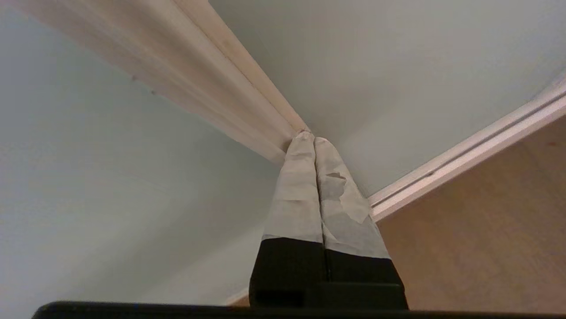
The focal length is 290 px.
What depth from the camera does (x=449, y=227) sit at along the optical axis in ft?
2.40

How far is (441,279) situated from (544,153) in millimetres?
420

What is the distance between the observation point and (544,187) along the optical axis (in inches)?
27.36

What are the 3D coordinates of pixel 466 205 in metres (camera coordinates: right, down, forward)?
(0.473, 0.117, 0.734)

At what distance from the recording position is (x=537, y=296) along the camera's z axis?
2.080 feet

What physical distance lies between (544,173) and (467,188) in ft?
0.59

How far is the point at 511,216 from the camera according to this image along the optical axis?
2.289 feet

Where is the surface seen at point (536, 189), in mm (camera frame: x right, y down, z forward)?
(628, 72, 700)

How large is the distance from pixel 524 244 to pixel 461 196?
167 mm

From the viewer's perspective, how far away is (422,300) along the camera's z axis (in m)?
0.66

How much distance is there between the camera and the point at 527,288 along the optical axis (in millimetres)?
638

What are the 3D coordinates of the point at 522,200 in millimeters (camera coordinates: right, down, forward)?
(595, 100, 701)

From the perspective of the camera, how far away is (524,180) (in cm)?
71.4

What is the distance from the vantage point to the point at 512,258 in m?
0.67

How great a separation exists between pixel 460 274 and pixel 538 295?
6.31 inches

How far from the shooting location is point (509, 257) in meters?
0.67

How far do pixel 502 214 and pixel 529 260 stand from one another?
0.368ft
